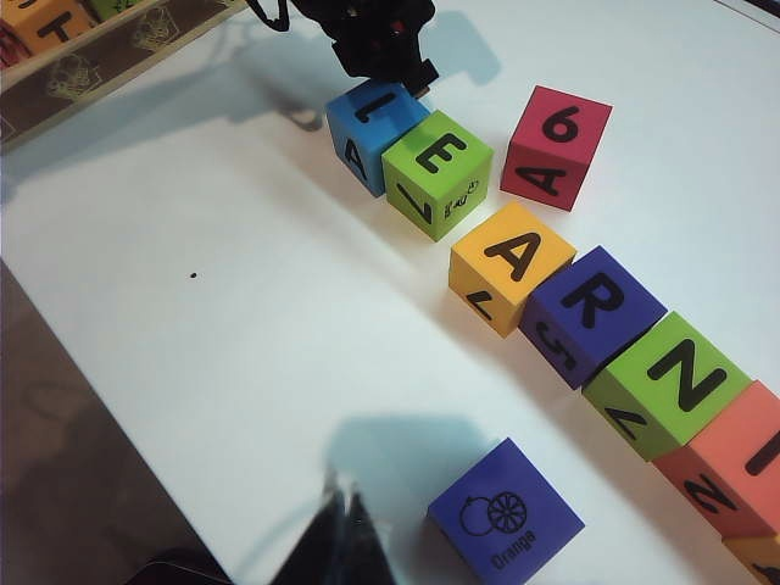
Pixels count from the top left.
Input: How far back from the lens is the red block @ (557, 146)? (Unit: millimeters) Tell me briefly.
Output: The estimated depth of the red block @ (557, 146) from the camera is 342 mm.
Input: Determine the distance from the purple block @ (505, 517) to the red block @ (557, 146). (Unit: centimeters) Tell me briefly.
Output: Going straight from the purple block @ (505, 517) to the red block @ (557, 146) covers 21.7 cm.
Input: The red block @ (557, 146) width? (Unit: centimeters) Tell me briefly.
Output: The red block @ (557, 146) measures 5.1 cm across.
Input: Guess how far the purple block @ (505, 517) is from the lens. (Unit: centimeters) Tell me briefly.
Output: From the lens, the purple block @ (505, 517) is about 25.5 cm away.
